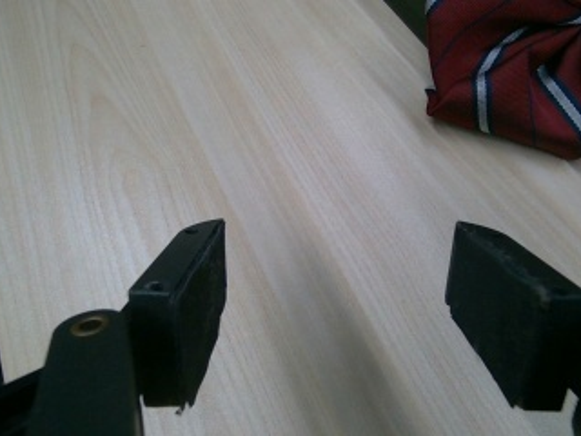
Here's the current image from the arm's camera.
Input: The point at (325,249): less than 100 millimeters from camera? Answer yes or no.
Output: no
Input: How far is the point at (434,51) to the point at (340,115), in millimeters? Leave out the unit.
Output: 49
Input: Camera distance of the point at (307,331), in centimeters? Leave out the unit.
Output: 15.1
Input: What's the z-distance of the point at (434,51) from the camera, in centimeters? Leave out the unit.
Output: 16.2
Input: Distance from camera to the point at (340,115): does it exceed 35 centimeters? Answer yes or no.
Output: no
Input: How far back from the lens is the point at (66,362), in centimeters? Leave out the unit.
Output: 5.8
